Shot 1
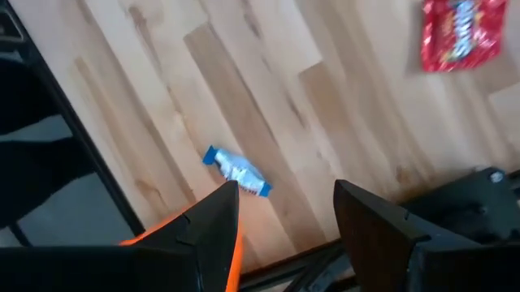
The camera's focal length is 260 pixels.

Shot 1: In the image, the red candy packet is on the right.
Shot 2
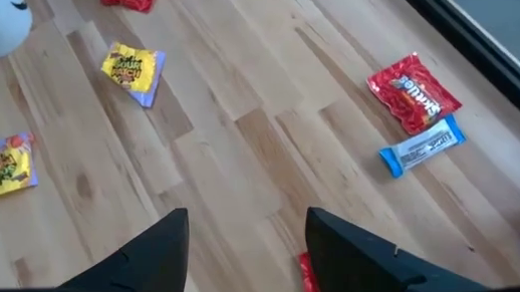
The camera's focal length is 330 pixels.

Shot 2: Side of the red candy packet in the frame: right.
